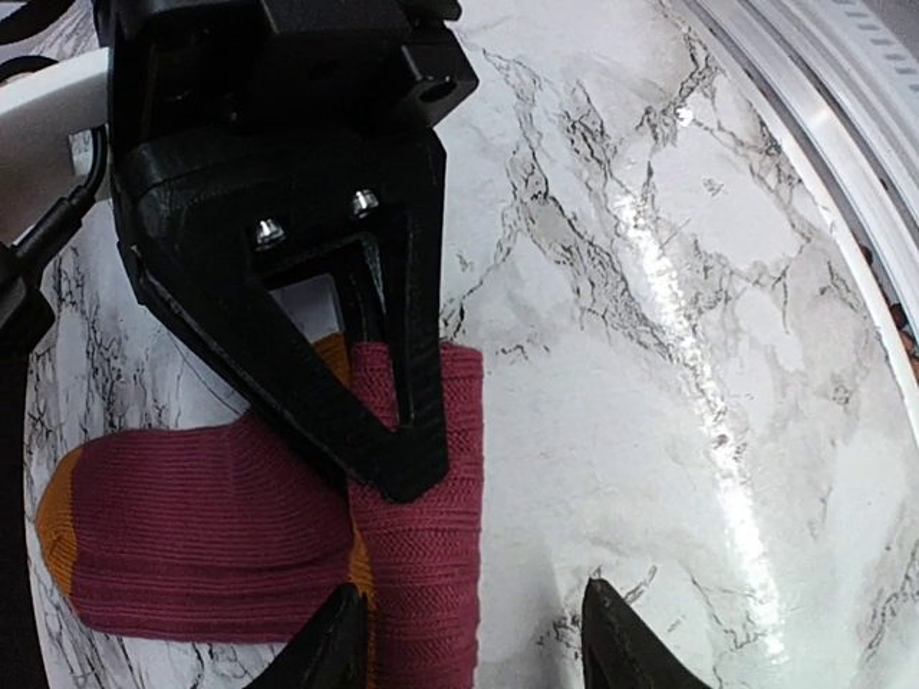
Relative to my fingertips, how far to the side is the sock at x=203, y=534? Left by 8.2 cm.
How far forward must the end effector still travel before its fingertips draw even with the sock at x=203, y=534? 2.8 cm.
